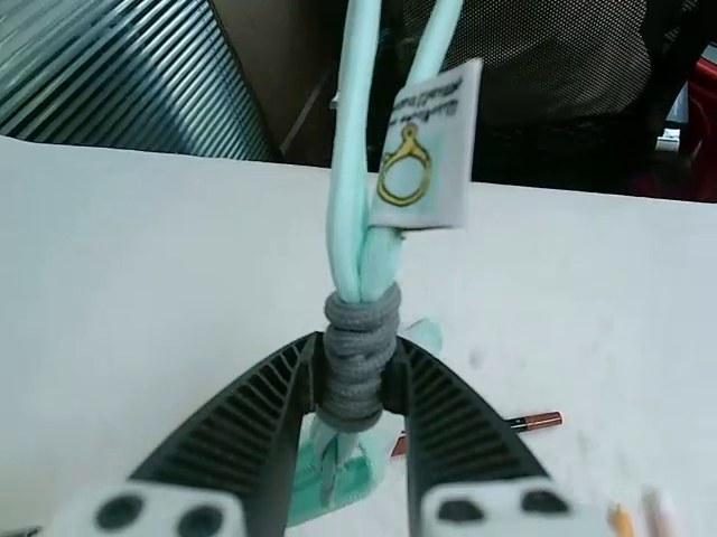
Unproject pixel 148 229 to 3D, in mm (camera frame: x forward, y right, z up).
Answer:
(514, -226, 40)

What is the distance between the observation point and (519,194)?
49.3cm

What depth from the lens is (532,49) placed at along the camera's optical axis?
27.61 inches

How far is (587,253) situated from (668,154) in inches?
16.67

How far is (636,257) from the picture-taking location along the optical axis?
1.435 ft

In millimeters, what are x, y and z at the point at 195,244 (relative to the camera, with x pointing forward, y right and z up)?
(496, -172, 24)

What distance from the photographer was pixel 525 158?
796 millimetres

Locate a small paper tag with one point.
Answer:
(431, 151)

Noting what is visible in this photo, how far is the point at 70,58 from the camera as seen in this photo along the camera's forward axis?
0.797m

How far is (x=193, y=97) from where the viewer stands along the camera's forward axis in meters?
1.063

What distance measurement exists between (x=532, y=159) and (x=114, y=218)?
597 mm

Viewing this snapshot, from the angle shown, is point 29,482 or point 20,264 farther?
point 20,264

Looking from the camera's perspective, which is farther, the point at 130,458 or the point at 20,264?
the point at 20,264

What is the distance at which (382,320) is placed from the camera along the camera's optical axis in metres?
0.124

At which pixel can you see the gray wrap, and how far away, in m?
[356,358], 0.125 m

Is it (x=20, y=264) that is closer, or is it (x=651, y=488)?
(x=651, y=488)

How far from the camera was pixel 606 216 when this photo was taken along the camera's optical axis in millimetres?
467

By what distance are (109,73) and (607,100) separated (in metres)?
0.805

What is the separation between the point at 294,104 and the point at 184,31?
343mm
